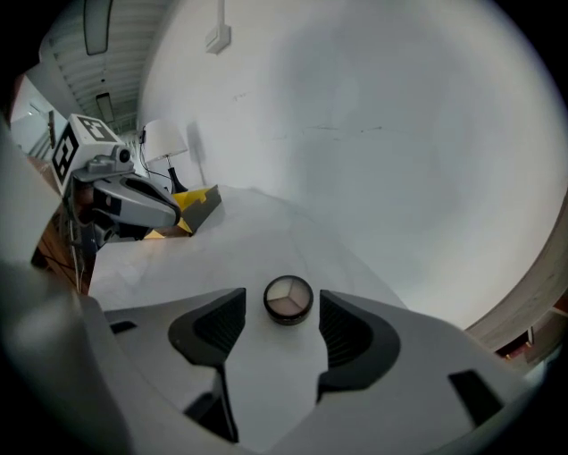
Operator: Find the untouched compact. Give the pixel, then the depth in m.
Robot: (289,299), 0.122 m
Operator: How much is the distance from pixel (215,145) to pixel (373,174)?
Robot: around 0.572 m
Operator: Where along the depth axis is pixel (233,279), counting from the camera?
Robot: around 0.167 m
